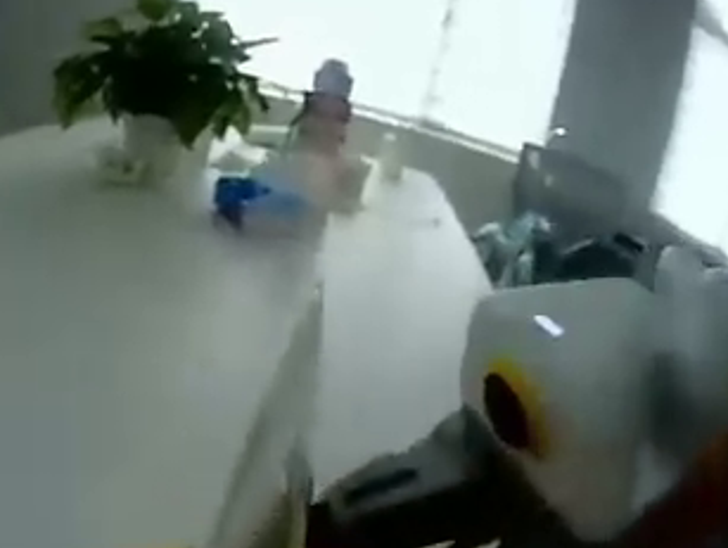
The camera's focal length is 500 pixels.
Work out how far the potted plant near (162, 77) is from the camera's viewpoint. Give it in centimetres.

It's about 73.6 centimetres away.

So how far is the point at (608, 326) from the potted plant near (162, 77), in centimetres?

I get 80.8 centimetres.

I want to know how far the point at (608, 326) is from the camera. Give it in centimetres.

Its depth is about 10.7 centimetres.

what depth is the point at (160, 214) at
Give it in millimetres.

About 681 millimetres from the camera.

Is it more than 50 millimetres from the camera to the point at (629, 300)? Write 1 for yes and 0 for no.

1

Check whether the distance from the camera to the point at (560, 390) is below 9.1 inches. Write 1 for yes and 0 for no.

1

